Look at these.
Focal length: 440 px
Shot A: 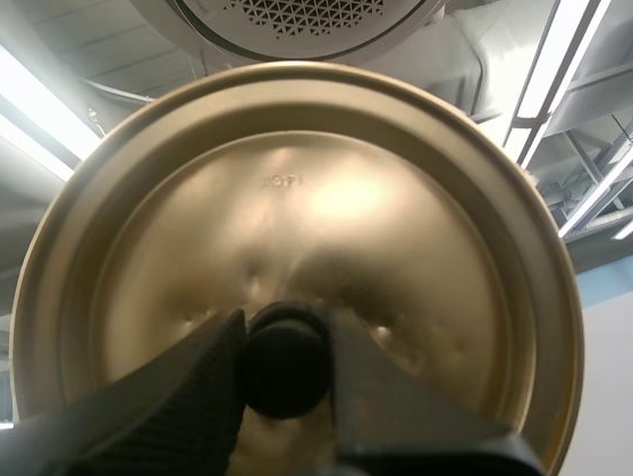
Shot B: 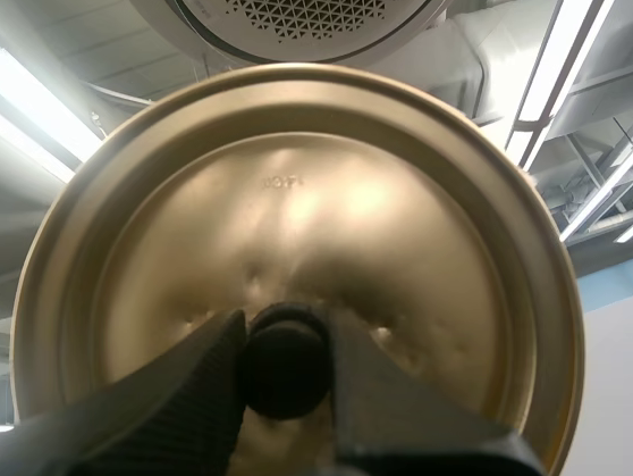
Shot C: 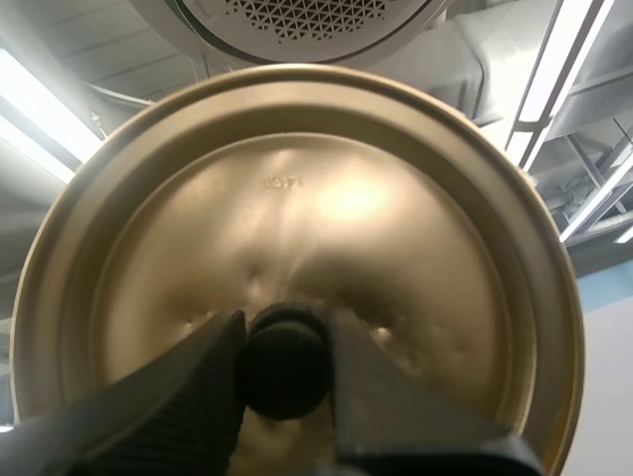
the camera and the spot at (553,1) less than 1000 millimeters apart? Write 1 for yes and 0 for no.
0
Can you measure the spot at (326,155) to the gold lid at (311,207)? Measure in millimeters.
17 millimeters
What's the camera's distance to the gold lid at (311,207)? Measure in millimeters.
141 millimeters
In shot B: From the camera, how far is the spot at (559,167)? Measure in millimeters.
4086 millimeters
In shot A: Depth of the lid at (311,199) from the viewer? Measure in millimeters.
142 millimeters
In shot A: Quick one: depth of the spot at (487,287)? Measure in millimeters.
140 millimeters
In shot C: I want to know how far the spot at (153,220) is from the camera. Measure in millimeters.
141 millimeters
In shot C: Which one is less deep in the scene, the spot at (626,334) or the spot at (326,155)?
the spot at (326,155)
